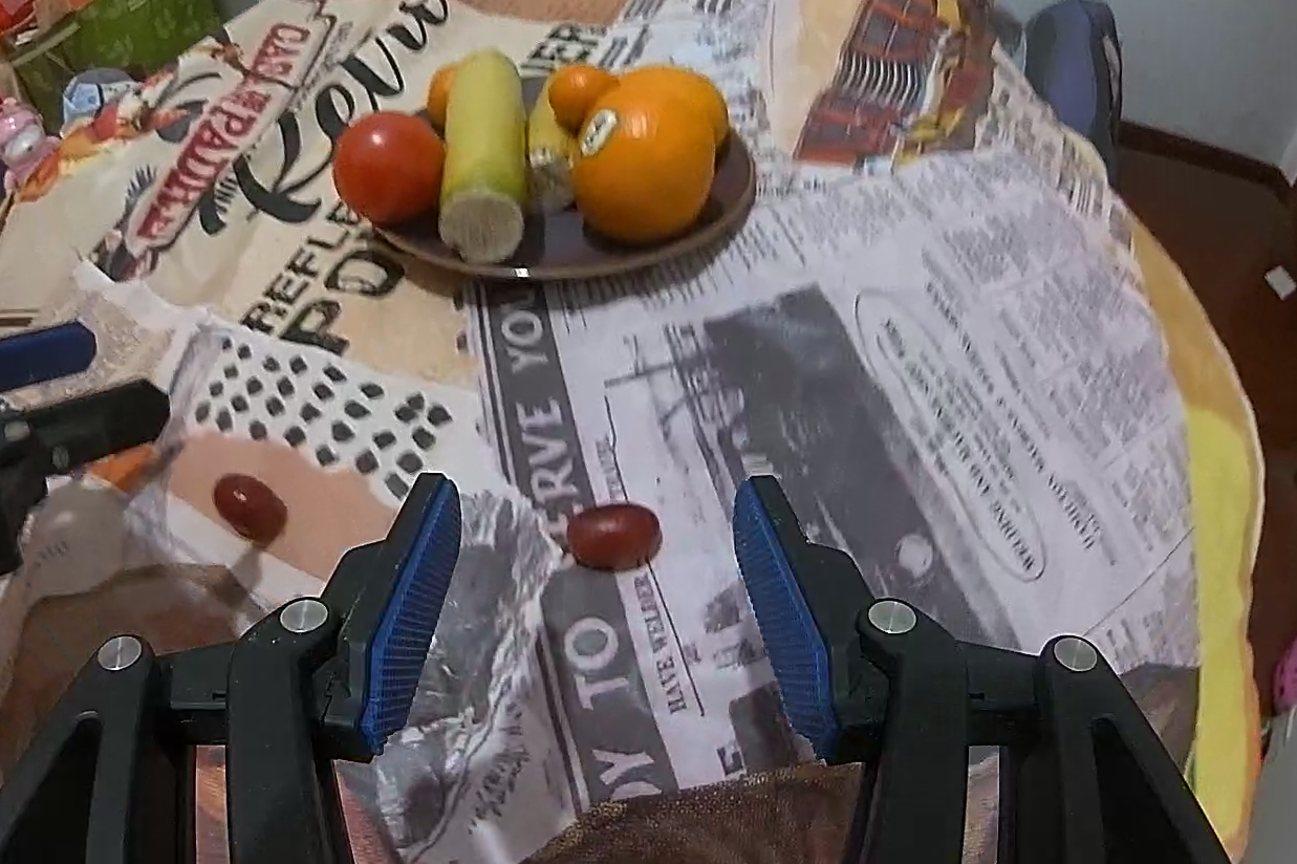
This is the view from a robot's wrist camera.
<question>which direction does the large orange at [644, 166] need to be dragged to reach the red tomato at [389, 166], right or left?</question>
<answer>left</answer>
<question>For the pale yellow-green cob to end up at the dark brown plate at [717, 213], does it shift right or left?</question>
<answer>right</answer>
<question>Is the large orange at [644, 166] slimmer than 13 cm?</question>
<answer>Yes.</answer>
